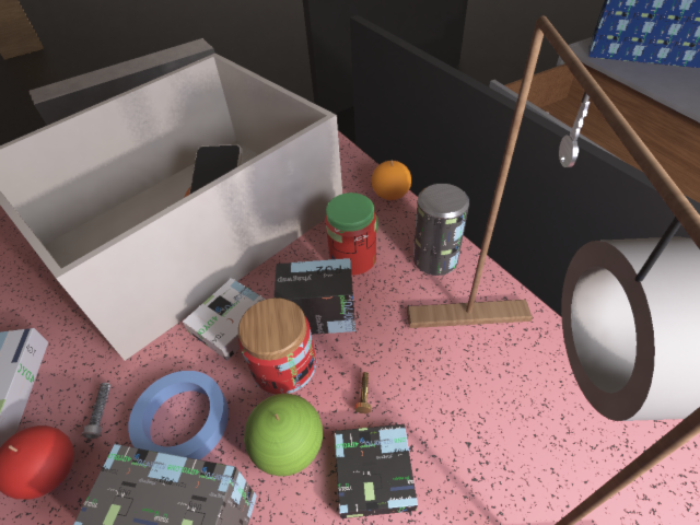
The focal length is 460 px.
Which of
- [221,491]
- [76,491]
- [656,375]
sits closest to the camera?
[656,375]

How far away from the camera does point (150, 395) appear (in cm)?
54.4

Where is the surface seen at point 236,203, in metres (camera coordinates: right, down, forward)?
(-0.147, -0.076, 0.603)

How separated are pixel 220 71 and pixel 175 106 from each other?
99 mm

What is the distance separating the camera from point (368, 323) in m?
0.624

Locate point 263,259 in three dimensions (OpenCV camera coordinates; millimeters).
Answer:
(-131, -4, 700)

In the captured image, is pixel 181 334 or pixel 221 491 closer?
pixel 221 491

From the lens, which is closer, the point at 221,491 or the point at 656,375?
the point at 656,375

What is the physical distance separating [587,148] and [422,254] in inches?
11.10

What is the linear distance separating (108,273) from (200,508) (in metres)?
0.271

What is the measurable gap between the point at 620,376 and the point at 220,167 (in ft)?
1.941

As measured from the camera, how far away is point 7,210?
1.804 ft

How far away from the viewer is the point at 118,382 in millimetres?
584

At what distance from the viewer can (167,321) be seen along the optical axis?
24.51 inches

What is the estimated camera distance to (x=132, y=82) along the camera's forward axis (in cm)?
187.5

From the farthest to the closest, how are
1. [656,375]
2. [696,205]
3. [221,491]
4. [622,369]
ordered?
[696,205]
[221,491]
[622,369]
[656,375]

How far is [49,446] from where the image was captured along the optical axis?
0.477m

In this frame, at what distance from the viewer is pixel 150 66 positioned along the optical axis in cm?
188.0

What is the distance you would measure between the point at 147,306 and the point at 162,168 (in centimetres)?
34.2

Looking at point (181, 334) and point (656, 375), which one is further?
point (181, 334)

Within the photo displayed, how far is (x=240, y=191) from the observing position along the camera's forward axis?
59.6 cm

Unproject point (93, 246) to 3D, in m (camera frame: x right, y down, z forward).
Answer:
(-0.409, -0.025, 0.740)

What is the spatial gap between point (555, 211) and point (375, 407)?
0.449 m
